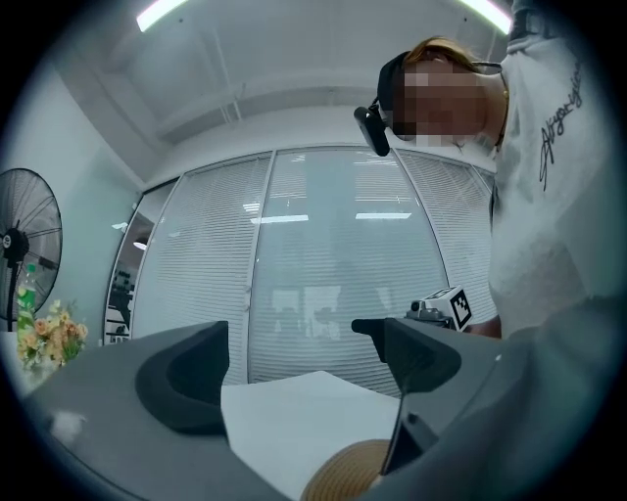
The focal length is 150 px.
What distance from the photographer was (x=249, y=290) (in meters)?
0.704

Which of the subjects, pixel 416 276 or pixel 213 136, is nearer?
pixel 416 276

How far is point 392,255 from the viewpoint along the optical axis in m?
0.756

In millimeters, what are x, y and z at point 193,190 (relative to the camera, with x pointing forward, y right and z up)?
(1091, -1143, 557)

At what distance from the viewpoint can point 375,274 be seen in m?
0.721

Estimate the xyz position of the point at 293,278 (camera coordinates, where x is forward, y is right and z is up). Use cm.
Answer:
(72.9, -11.2, -14.5)

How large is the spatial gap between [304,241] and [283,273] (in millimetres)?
209

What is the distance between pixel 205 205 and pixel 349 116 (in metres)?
1.919

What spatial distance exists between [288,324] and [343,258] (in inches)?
16.72

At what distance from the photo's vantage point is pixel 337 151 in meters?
1.148

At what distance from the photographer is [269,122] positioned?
146.5cm

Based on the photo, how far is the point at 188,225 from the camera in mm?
921

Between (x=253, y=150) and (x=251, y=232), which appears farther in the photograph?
(x=253, y=150)

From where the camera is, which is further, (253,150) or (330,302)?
(253,150)

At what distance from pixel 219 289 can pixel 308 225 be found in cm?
61.8

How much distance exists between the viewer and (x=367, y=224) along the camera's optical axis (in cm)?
83.7

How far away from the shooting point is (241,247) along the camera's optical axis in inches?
32.02

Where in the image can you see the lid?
(343, 475)
